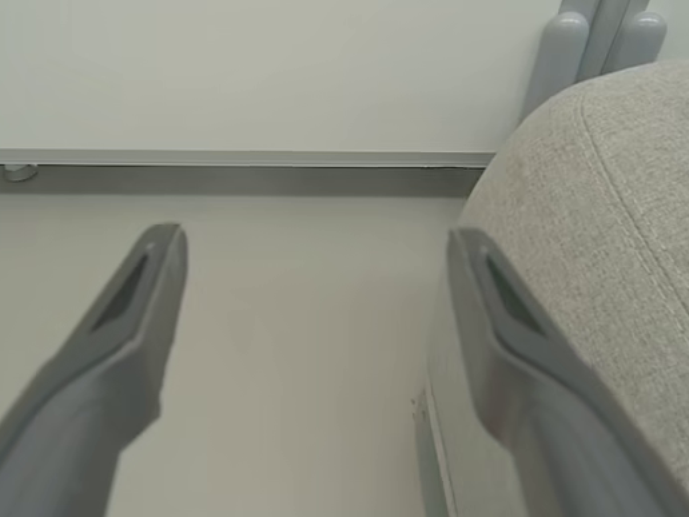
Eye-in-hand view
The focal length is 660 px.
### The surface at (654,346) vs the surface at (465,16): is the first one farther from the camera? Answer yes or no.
no

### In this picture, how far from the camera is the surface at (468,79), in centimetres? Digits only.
58.0

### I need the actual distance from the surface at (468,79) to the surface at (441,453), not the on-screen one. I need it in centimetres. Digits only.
33.5

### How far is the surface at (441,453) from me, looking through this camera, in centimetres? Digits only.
39.0

